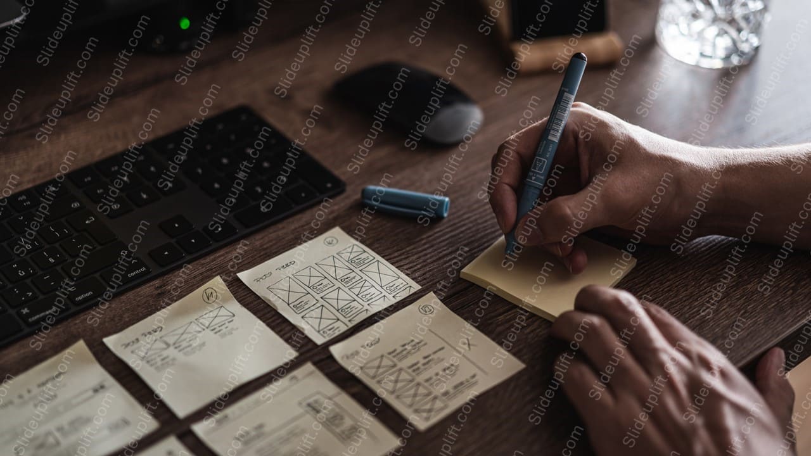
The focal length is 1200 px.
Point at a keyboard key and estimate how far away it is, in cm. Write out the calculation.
Pixel: (94, 261)
Opposite edges: (65, 274), (126, 247)
Span in the image = √((126 - 65)² + (274 - 247)²) = 67 px
Physical span ≈ 3.9 cm
Depth = focal length × physical span / span in the image = 1200 × 3.9 / 67 = 69.9 cm
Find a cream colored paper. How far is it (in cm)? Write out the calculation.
Pixel: (425, 361)
Opposite edges: (329, 349), (522, 367)
Span in the image = √((522 - 329)² + (367 - 349)²) = 194 px
Physical span ≈ 10.6 cm
Depth = focal length × physical span / span in the image = 1200 × 10.6 / 194 = 65.6 cm
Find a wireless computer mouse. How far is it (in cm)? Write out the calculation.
Pixel: (413, 102)
Opposite edges: (341, 80), (479, 125)
Span in the image = √((479 - 341)² + (125 - 80)²) = 145 px
Physical span ≈ 10.2 cm
Depth = focal length × physical span / span in the image = 1200 × 10.2 / 145 = 84.4 cm
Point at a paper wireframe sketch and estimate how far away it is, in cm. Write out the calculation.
Pixel: (297, 421)
Opposite edges: (191, 426), (388, 429)
Span in the image = √((388 - 191)² + (429 - 426)²) = 197 px
Physical span ≈ 10.2 cm
Depth = focal length × physical span / span in the image = 1200 × 10.2 / 197 = 62.1 cm
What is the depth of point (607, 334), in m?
0.649
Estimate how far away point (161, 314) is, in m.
0.683
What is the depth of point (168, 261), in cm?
71.1
